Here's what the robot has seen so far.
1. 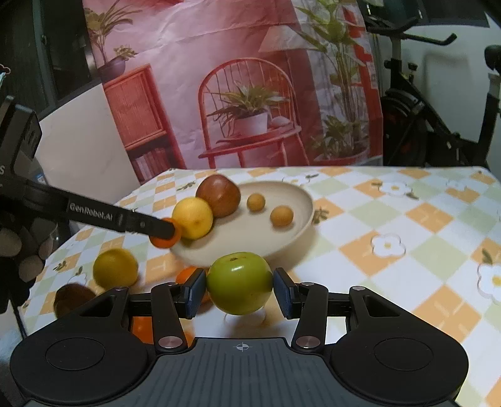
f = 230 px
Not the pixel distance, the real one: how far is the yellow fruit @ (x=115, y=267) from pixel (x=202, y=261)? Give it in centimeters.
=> 10.5
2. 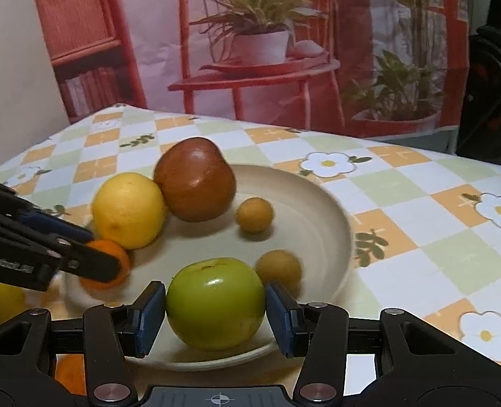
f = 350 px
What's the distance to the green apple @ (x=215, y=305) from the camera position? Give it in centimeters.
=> 13.0
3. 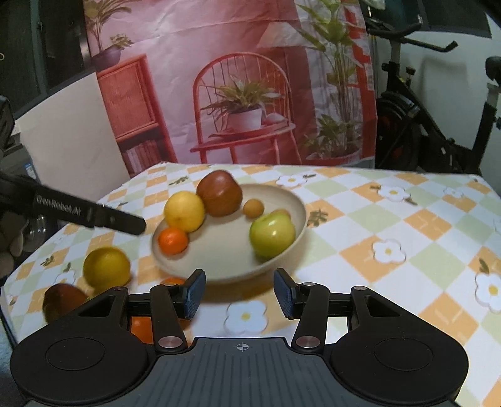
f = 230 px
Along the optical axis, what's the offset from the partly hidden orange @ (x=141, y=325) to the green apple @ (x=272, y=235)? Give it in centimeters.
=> 5.7
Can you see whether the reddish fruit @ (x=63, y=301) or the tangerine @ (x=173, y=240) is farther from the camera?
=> tangerine
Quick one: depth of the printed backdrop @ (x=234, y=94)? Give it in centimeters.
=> 82.4
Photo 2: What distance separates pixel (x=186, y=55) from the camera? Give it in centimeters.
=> 79.0
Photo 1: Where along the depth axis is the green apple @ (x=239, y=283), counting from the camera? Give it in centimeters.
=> 13.2
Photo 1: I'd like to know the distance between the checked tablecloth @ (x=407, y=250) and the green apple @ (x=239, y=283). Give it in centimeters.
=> 18.6
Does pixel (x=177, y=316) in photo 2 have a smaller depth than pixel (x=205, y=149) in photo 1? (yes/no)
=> Yes
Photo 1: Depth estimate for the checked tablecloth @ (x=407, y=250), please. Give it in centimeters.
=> 19.6
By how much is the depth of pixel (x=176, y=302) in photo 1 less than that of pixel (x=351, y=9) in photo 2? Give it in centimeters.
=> 71.1
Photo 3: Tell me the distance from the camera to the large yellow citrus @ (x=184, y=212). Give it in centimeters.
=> 28.4
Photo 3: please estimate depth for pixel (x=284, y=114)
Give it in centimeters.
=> 91.3
